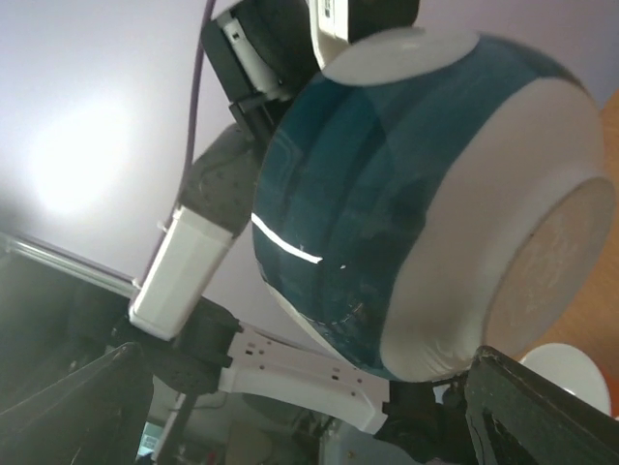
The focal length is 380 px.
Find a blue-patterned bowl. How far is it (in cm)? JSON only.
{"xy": [435, 198], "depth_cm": 7.9}
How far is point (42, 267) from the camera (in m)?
0.82
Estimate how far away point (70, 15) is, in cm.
57.4
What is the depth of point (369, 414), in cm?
43.0
